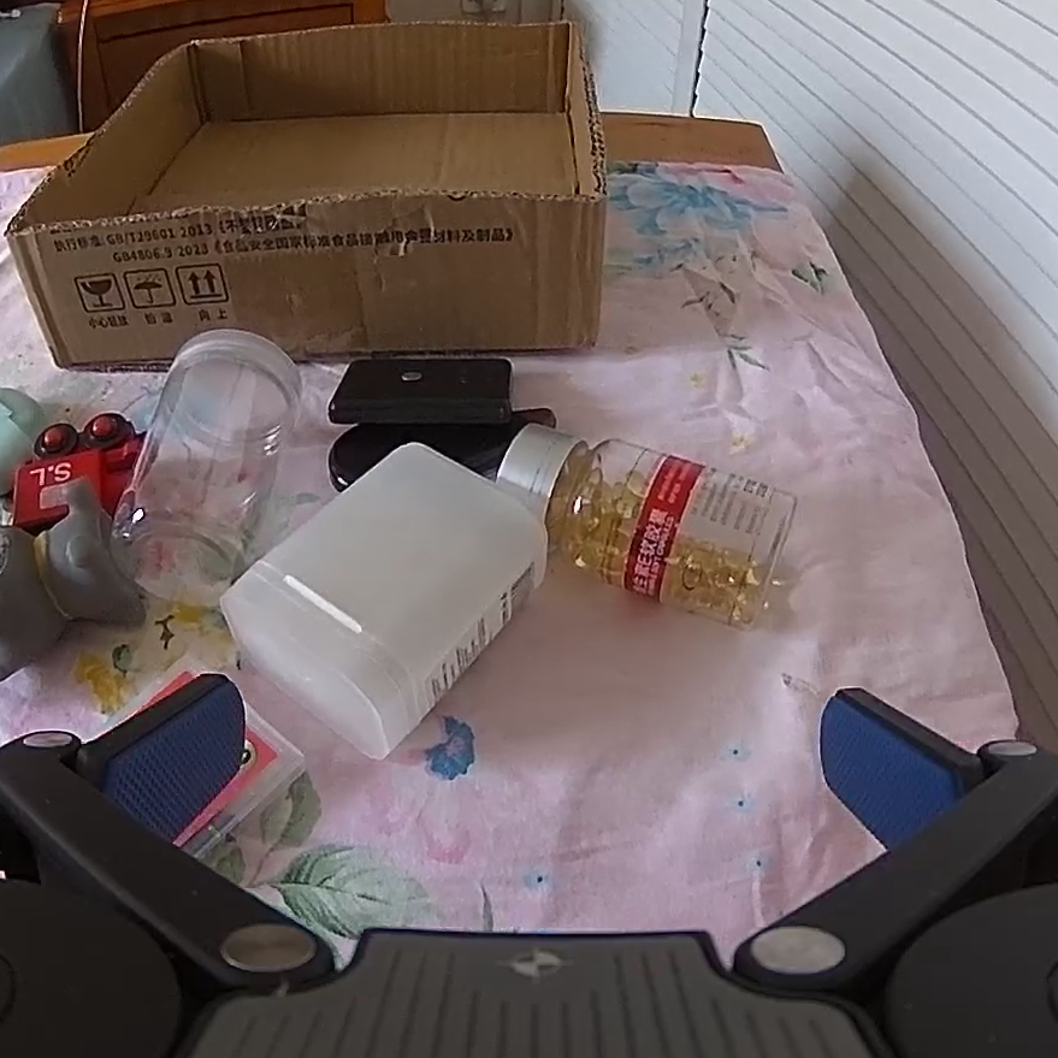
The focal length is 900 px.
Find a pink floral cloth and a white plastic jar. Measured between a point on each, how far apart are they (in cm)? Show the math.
Pink floral cloth: pixel (622, 767), depth: about 25.8 cm
White plastic jar: pixel (388, 592), depth: about 25.1 cm
Offset in the image plane: about 8.6 cm
Depth offset = 25.8 - 25.1 = 0.7 cm
Straight-line distance = sqrt(offset in the image plane^2 + depth offset^2) = sqrt(8.6^2 + 0.7^2) = 8.6 cm
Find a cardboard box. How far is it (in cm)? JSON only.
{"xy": [335, 141], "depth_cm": 51.4}
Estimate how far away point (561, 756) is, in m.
0.261
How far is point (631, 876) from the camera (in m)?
0.232
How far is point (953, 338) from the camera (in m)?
0.537
